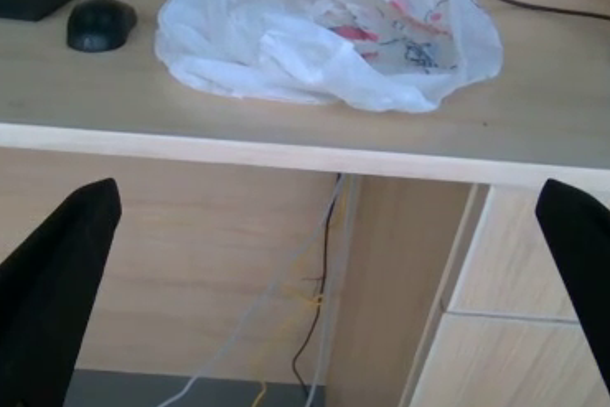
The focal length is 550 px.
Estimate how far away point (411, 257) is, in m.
0.561
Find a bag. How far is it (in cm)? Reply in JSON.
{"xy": [320, 48], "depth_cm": 35.0}
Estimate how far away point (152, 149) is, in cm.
36.8
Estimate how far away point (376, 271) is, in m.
0.734
